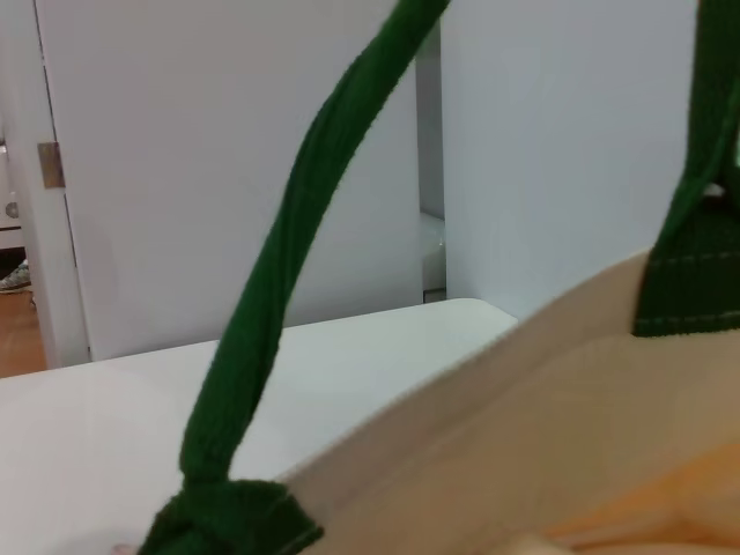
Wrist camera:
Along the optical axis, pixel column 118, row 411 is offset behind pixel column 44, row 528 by 157 millimeters.
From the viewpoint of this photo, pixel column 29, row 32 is 652 millimeters away.
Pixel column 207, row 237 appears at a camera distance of 769 millimeters.
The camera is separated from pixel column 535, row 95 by 672 millimeters.
